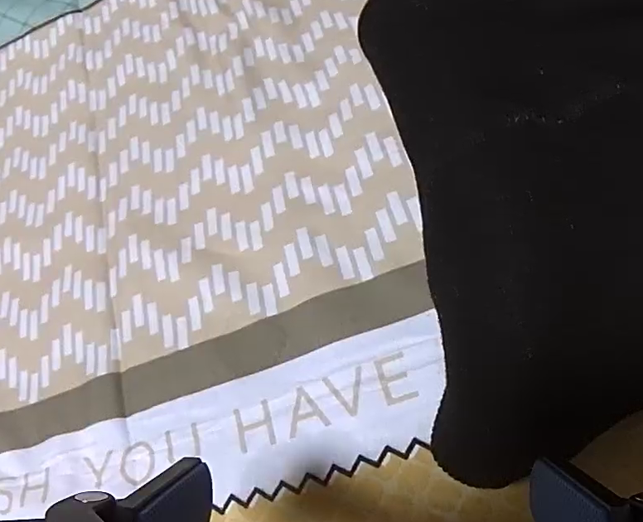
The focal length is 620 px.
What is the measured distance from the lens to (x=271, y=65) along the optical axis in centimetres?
31.2

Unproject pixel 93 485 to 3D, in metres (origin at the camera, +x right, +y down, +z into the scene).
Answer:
(-0.091, 0.086, 0.221)

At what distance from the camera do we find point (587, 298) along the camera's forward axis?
0.16m

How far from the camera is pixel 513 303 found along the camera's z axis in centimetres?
16.6

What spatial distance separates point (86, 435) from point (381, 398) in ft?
0.41

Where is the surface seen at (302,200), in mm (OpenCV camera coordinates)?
(-8, -26, 268)

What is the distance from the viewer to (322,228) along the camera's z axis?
10.17 inches

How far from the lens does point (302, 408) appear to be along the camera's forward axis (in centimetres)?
21.9

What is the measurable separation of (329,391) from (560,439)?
85mm

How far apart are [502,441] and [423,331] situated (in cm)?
6.2

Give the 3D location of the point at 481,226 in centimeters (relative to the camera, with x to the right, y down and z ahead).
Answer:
(4.8, -1.1, 18.0)

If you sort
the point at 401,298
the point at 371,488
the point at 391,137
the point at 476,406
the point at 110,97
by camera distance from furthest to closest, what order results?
the point at 110,97
the point at 391,137
the point at 401,298
the point at 371,488
the point at 476,406

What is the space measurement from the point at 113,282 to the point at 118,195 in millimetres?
50

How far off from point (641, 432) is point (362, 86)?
0.20 meters

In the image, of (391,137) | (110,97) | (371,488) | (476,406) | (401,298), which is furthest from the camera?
(110,97)

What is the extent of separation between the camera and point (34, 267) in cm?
29.3

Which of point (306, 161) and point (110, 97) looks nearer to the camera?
point (306, 161)

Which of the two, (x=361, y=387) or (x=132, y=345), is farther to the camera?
(x=132, y=345)

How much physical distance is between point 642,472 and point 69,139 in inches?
12.74

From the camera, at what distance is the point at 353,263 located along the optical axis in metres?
0.24

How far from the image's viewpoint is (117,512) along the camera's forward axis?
0.10 meters

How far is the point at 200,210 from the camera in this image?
282 millimetres
